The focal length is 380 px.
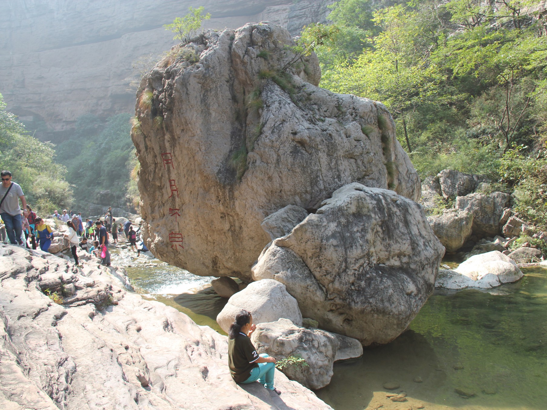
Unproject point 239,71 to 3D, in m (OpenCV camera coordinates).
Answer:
(-0.84, -3.31, 9.39)

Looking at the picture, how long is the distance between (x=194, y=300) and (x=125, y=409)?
23.8 feet

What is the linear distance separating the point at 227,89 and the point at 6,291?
21.0ft

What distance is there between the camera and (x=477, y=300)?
9573 millimetres

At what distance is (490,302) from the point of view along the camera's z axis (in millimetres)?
9377

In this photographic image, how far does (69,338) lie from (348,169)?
20.6 ft

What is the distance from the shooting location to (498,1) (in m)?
22.4

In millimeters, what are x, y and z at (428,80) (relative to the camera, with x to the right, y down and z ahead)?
(9856, -7969, 24087)

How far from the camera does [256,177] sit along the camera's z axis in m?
8.23

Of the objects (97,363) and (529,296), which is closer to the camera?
(97,363)

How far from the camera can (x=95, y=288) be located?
6.20 metres

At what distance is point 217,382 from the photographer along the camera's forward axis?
13.9ft

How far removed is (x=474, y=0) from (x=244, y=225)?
89.0 feet

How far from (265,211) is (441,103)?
20325 millimetres

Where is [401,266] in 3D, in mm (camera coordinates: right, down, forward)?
(2378, 1146, 6995)

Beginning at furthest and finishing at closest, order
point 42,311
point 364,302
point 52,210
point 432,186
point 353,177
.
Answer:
point 52,210
point 432,186
point 353,177
point 364,302
point 42,311

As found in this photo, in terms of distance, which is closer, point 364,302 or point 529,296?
point 364,302

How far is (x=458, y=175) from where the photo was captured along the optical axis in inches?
710

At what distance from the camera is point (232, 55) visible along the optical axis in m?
9.44

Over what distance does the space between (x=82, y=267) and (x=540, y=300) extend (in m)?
10.8

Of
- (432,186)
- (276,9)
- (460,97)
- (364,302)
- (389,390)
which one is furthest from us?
(276,9)

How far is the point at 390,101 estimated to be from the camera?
21.8 m

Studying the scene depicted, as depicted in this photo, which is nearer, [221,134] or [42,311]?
[42,311]
